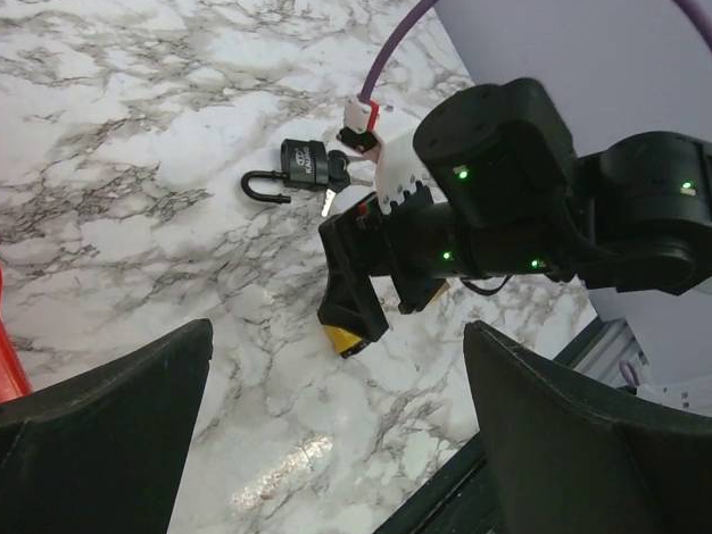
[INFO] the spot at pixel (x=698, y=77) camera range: 611 mm
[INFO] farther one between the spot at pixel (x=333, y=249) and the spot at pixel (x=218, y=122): the spot at pixel (x=218, y=122)
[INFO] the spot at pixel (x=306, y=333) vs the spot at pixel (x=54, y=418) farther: the spot at pixel (x=306, y=333)
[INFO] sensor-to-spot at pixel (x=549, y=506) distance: 83 mm
